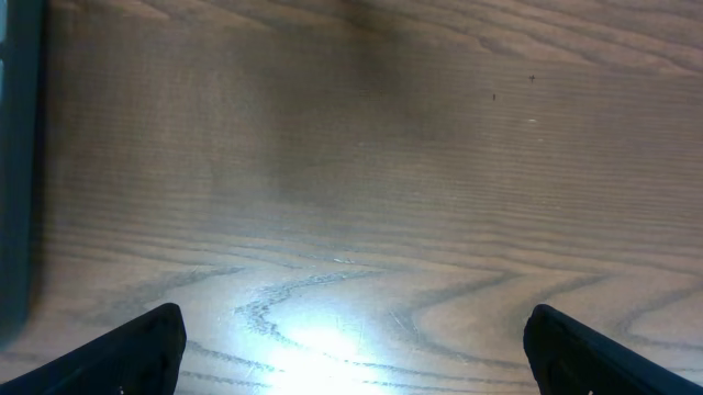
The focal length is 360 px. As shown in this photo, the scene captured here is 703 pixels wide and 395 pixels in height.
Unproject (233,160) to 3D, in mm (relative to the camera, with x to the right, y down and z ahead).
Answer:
(-90, -28, 267)

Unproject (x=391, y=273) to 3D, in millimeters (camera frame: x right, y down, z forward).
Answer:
(30, 60, 282)

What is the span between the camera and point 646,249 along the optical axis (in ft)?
1.019

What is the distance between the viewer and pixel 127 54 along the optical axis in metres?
0.258

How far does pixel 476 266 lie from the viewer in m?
0.291

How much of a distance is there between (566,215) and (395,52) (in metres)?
0.198

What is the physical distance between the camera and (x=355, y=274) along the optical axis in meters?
0.279

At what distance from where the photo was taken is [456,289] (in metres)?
0.289

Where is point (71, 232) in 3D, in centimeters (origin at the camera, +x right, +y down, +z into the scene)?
(-20.2, 2.4, 25.3)

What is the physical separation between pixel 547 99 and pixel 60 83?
0.376m

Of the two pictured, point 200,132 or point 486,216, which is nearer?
point 200,132

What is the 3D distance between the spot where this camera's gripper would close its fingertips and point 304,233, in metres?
0.182

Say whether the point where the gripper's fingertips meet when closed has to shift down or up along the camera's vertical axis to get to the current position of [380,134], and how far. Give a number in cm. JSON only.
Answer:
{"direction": "up", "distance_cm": 8.4}

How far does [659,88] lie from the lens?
0.313 m

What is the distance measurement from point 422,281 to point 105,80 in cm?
28.1

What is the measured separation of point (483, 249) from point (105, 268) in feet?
0.946

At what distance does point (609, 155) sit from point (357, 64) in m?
0.230

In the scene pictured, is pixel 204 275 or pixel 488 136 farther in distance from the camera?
pixel 488 136

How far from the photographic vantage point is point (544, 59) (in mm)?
299

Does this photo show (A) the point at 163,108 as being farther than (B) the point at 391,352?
No

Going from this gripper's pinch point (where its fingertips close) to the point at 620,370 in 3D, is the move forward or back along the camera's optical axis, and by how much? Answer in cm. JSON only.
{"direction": "back", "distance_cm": 3.3}

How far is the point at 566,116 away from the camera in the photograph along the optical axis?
30.2cm

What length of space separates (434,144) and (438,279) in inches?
4.28

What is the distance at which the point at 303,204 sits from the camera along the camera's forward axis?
274 mm

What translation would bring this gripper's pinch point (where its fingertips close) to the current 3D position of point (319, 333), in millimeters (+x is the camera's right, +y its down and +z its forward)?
(-26, 70, 180)
